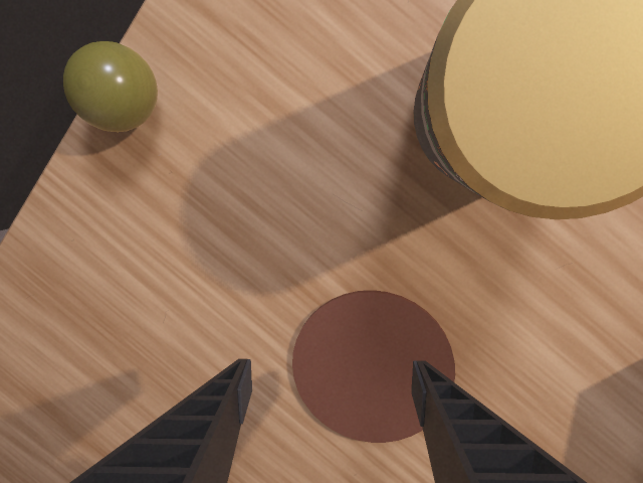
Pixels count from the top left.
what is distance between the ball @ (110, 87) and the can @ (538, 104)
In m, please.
Looks like 0.181 meters.
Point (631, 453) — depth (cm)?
Around 24.6 centimeters.
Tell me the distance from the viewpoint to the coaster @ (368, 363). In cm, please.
Its depth is about 25.5 centimeters.
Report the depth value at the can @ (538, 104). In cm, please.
The depth is 11.9 centimeters.
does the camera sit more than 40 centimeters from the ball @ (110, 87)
No
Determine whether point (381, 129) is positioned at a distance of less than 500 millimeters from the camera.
Yes
